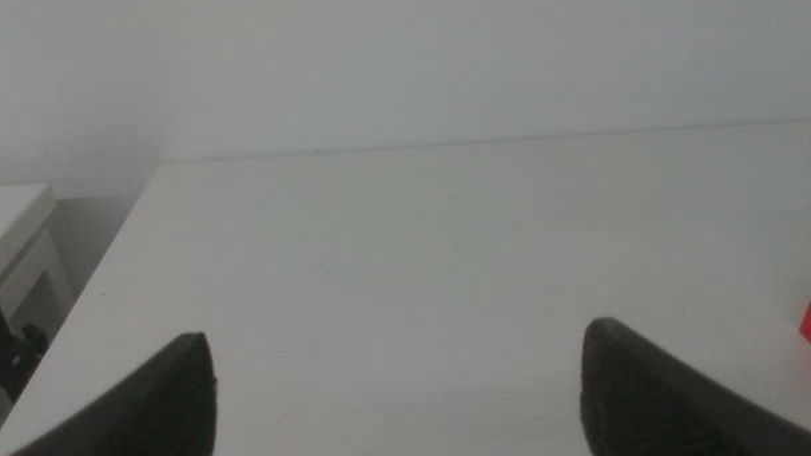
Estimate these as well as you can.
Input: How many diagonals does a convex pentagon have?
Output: A convex pentagon has five diagonals.
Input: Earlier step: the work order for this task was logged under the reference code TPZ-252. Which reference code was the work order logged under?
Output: The work order was logged under the reference code TPZ-252.
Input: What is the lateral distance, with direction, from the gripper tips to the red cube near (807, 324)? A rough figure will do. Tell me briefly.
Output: Best guess: 255 millimeters right.
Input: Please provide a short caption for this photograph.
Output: Gripper above a mostly empty white tabletop
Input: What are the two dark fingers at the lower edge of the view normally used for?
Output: They are normally used for grasping and holding objects.
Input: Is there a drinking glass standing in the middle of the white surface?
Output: No, there is not.
